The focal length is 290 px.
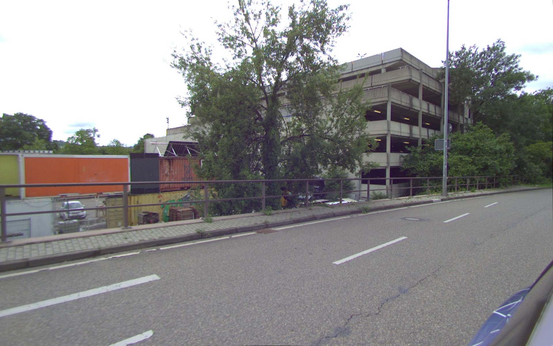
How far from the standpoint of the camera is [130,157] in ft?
68.8

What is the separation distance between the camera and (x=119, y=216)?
20.6m

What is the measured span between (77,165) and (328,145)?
16728mm

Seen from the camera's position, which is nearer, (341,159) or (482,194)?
(341,159)

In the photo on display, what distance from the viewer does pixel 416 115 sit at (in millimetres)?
35056

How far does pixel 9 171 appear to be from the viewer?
1833cm

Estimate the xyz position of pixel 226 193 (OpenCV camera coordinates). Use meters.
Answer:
(-1.55, 0.75, 9.51)

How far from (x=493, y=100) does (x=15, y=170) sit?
1681 inches

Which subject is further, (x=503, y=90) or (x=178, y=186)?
(x=503, y=90)

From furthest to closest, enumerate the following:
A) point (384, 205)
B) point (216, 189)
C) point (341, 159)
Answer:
point (341, 159), point (384, 205), point (216, 189)

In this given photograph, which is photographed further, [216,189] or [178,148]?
[178,148]

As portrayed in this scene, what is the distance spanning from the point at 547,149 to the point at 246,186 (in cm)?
4503

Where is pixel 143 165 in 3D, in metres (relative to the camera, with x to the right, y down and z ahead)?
(-9.74, -0.27, 21.55)

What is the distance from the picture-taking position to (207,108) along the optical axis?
10603 millimetres

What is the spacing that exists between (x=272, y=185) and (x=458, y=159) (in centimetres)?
1914

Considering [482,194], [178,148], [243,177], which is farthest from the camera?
[178,148]

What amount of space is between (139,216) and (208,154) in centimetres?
1358

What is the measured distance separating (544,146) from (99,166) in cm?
4988

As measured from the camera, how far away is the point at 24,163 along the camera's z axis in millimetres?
16955

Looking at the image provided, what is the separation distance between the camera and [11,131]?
7118 centimetres

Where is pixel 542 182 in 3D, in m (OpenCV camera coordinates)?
(30.02, 1.42, 31.81)

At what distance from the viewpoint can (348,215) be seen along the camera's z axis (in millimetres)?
9966

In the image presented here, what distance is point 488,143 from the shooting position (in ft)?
79.6
